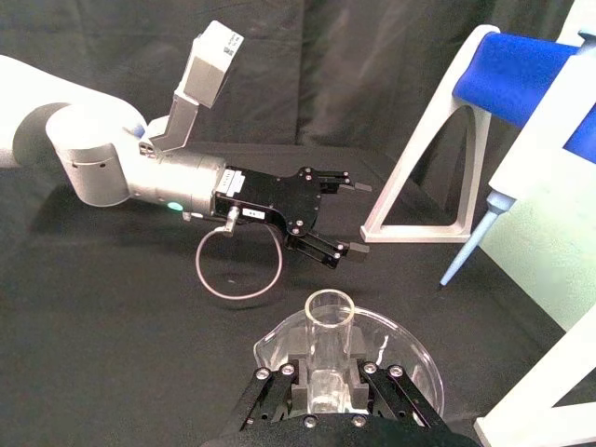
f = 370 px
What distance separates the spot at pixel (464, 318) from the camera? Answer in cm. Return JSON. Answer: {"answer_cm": 40.8}
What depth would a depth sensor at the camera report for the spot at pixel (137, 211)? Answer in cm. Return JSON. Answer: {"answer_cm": 50.1}
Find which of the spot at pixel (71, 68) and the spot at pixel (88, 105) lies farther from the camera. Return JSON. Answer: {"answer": "spot at pixel (71, 68)"}
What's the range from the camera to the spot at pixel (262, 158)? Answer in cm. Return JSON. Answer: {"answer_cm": 71.5}
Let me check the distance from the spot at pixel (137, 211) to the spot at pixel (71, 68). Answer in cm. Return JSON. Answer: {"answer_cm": 35.9}
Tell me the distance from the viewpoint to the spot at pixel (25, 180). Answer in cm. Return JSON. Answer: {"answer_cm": 74.1}
